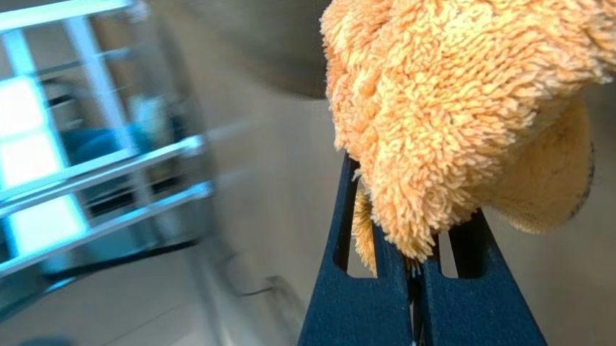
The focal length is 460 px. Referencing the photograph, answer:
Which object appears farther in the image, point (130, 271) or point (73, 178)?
point (130, 271)

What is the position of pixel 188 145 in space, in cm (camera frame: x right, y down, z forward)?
(-28.9, -6.8, 117.0)

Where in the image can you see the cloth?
[473, 47]

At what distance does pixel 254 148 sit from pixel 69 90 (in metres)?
2.005

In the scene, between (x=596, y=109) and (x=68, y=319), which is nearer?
(x=596, y=109)

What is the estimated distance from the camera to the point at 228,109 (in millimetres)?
875

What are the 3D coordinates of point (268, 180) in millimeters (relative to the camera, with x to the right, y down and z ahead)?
(-66, 11, 805)

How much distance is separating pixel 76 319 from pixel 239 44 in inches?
81.76

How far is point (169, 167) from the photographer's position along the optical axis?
1772 millimetres

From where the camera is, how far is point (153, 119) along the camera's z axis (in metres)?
1.491

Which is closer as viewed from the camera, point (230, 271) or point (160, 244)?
point (230, 271)

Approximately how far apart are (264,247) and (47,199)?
482 millimetres

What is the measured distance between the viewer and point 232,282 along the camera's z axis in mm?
1573

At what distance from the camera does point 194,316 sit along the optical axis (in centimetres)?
237.0

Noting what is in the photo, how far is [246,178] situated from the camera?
0.932 m

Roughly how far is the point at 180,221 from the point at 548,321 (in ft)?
6.259

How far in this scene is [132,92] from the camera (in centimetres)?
179.5

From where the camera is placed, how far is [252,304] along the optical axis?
139.0 centimetres
